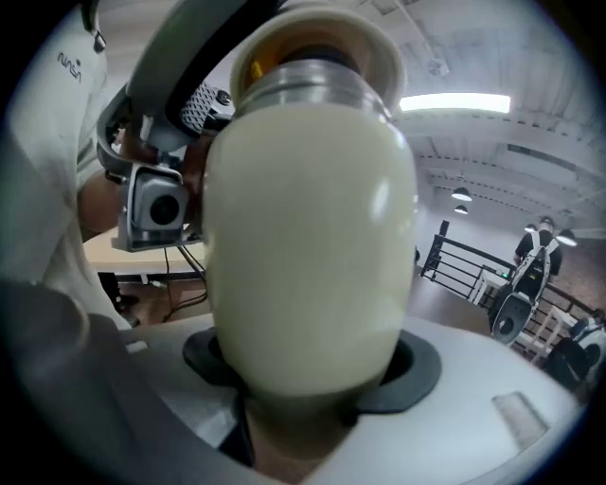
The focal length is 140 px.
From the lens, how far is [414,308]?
494mm

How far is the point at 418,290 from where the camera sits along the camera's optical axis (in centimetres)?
63.6

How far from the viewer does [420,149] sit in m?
2.574

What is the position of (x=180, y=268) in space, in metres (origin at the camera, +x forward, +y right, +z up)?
(1.277, -1.425, -0.335)

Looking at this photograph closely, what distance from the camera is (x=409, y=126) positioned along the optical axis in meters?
1.805

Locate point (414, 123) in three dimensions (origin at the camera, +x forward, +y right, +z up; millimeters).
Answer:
(1720, 1844, 1993)

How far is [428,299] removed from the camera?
0.558 m

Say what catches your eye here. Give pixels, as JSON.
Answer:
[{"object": "cream bottle", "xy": [309, 236]}]

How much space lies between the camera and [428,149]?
8.000 feet

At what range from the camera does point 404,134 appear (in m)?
1.925

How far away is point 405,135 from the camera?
75.88 inches
